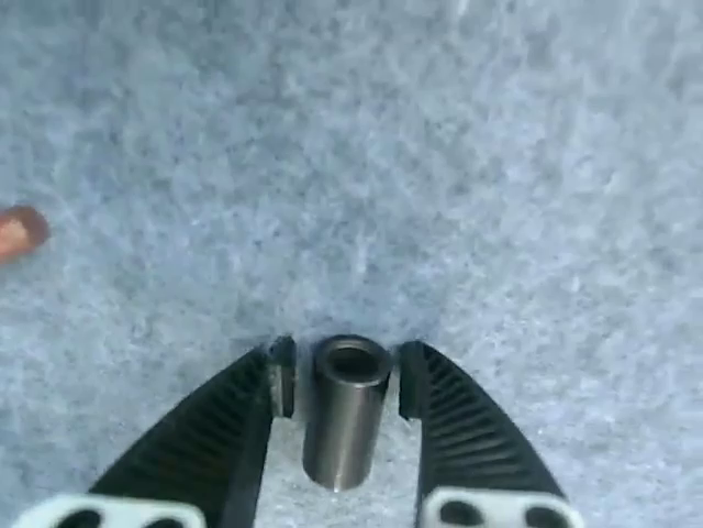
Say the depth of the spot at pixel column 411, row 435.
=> Approximately 13.2 centimetres.
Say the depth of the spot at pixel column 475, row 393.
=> Approximately 10.3 centimetres.
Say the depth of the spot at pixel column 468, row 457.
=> Approximately 8.8 centimetres.
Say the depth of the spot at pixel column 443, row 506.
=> Approximately 7.7 centimetres.
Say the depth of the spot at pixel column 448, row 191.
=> Approximately 10.3 centimetres.
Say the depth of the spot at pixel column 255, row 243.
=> Approximately 11.1 centimetres.
